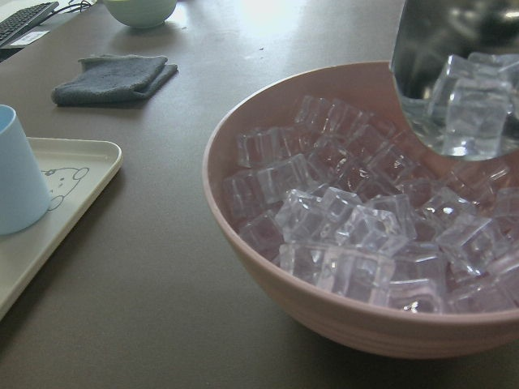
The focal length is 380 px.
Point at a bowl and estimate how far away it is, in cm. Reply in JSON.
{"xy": [139, 14], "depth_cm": 64.7}
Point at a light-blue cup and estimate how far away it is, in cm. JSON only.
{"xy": [24, 190], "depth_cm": 29.6}
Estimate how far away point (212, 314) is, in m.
0.24
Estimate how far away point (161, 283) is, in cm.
26.0
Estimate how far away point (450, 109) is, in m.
0.18
